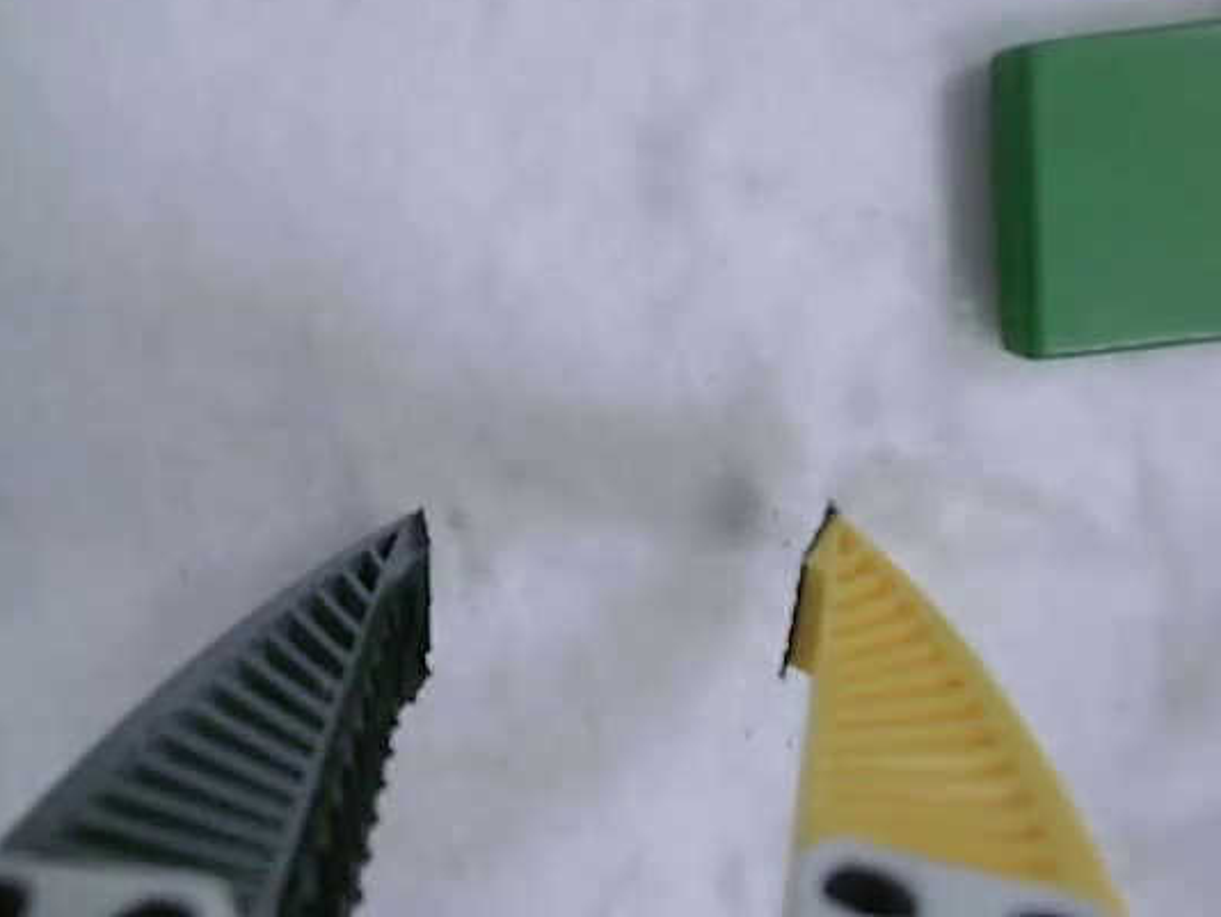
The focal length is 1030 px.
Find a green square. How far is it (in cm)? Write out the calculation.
Pixel: (1107, 193)
Edges: (1105, 33), (1105, 351)
Apparent size = 351 - 33 = 318 px
True size ≈ 3.5 cm
Distance from the camera = focal length * true size / apparent size = 1030 * 3.5 / 318 = 11.3 cm
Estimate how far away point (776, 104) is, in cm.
12.4
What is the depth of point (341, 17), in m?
0.124
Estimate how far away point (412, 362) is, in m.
0.131
